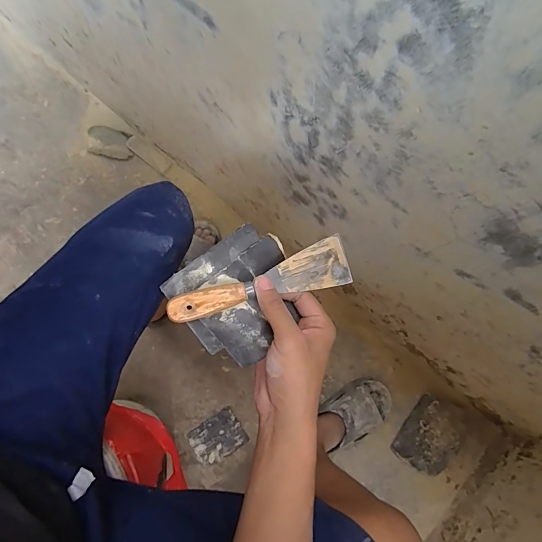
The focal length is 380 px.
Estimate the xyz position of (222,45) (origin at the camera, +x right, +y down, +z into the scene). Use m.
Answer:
(-0.060, -0.282, 0.492)

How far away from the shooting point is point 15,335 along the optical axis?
0.393 m

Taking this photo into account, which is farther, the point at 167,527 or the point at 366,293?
the point at 366,293

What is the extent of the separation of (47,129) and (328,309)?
2.952 feet

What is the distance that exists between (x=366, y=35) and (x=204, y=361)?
738mm

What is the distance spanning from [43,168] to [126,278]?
0.805m

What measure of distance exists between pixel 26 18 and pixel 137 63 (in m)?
0.570

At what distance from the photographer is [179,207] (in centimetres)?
44.8

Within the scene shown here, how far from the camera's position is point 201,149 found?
83.1 cm

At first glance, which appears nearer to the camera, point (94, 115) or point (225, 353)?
point (225, 353)

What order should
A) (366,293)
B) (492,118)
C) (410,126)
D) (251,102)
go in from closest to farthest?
1. (492,118)
2. (410,126)
3. (251,102)
4. (366,293)

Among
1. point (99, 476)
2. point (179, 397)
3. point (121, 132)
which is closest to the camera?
point (99, 476)

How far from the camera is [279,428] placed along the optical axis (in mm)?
329

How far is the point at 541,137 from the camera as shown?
295 millimetres

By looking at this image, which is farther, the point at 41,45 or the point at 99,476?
the point at 41,45

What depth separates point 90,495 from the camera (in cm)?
42.8

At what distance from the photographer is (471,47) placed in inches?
11.07

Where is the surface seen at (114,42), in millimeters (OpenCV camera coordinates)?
(-291, -422, 724)

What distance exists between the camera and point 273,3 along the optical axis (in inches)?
14.82

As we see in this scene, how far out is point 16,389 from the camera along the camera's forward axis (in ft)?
1.267

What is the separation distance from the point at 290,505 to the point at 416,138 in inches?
13.82

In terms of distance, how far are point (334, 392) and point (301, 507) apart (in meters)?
0.606

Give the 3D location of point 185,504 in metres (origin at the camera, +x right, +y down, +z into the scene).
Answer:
(-0.098, 0.268, 0.429)
